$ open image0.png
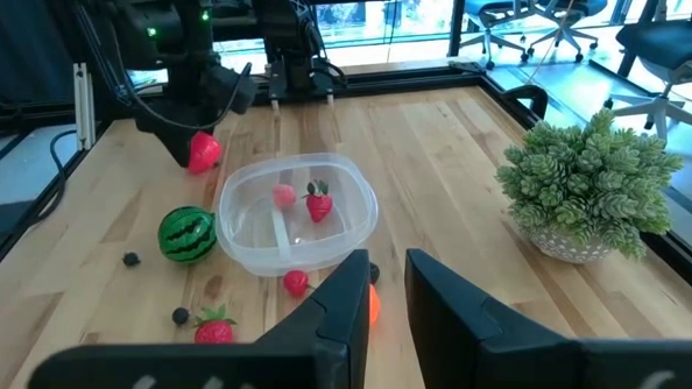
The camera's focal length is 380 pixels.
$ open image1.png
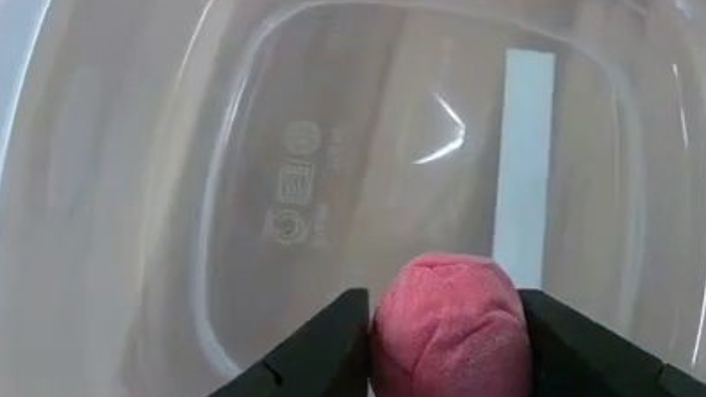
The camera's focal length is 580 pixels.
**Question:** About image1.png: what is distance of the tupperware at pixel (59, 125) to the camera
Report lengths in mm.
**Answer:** roughly 152 millimeters

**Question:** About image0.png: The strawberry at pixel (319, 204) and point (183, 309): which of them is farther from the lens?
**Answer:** the strawberry at pixel (319, 204)

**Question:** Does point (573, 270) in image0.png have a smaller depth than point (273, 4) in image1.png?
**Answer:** no

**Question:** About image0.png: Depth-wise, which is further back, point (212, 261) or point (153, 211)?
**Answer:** point (153, 211)

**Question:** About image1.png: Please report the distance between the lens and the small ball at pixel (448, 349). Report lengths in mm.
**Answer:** roughly 87 millimeters

